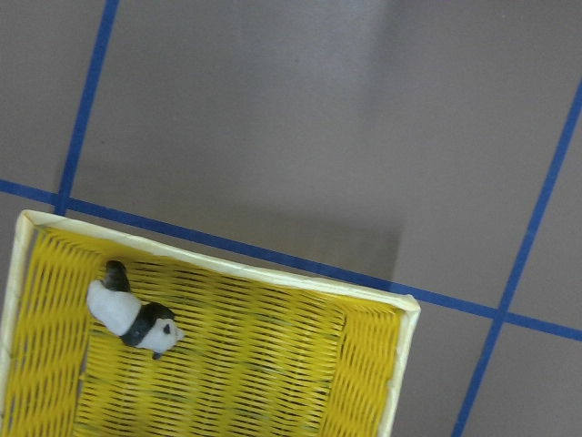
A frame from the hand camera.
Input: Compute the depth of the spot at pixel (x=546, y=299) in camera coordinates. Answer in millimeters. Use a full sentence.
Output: In this image, the depth of the spot at pixel (x=546, y=299) is roughly 383 mm.
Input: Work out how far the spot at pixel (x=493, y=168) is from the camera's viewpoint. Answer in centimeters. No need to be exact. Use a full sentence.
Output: From the viewpoint of this photo, the spot at pixel (x=493, y=168) is 37 cm away.
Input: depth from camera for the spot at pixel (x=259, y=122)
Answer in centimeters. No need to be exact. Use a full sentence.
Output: The camera sees the spot at pixel (x=259, y=122) at a depth of 35 cm.
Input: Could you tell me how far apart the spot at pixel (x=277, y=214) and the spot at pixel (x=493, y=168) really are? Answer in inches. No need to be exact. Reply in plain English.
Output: Straight-line distance, the spot at pixel (x=277, y=214) to the spot at pixel (x=493, y=168): 8 in.
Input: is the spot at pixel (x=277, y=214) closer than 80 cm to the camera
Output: yes
